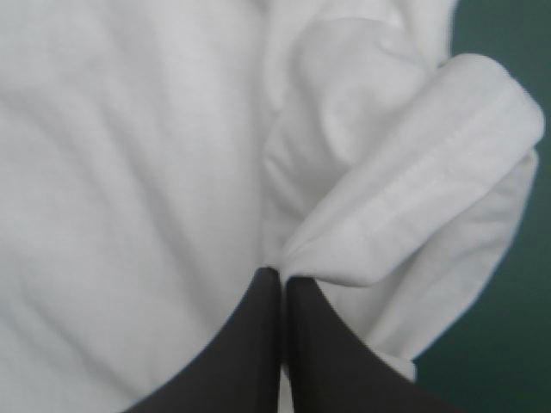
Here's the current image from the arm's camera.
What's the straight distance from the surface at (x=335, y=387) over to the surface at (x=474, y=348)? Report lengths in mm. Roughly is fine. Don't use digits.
One hundred forty millimetres.

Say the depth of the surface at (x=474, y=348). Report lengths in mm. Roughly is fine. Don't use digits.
One hundred seventy-eight millimetres.

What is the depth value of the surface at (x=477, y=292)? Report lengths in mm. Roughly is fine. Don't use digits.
One hundred seventy-two millimetres.

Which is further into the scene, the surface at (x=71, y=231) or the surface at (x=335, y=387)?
The surface at (x=71, y=231).

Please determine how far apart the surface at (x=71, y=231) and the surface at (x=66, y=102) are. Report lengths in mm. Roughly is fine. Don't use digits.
Fifty-nine millimetres.

